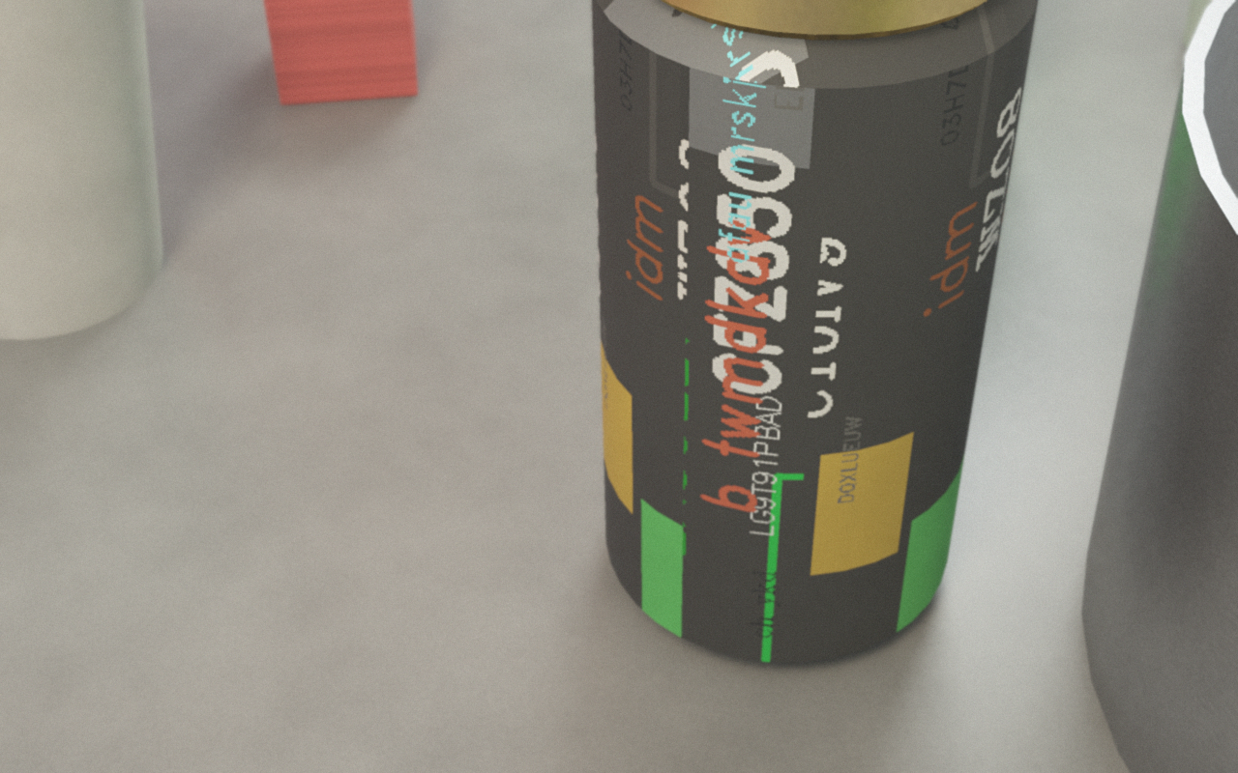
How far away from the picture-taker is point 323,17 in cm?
47.1

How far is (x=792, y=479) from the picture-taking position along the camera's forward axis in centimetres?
29.2

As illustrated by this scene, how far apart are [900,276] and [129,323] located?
0.219 metres

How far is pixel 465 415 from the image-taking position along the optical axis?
1.267ft

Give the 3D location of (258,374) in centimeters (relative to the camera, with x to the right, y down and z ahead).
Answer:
(-8.4, -0.3, 39.8)

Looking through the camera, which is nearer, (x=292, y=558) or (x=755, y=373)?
(x=755, y=373)

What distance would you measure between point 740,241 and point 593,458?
122mm

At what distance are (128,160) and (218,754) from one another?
149 mm

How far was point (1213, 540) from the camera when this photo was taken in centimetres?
26.3

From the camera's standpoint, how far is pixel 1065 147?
46.6cm

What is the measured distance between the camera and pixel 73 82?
1.206 feet

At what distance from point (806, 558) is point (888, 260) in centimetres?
6.5

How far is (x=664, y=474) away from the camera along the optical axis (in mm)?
303

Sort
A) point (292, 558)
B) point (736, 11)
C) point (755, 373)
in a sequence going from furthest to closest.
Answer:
point (292, 558) → point (755, 373) → point (736, 11)

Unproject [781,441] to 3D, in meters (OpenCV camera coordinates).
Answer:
(0.027, 0.009, 0.286)

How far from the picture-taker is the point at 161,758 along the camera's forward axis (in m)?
0.315

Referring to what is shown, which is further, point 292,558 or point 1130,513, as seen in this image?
point 292,558

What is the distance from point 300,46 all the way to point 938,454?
0.820 ft

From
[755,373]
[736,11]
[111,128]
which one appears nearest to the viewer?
[736,11]

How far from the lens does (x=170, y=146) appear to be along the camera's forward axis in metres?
0.473

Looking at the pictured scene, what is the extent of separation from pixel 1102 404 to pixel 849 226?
15.1 cm

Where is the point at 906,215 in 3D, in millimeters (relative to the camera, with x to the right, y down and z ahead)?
(44, -26, 259)
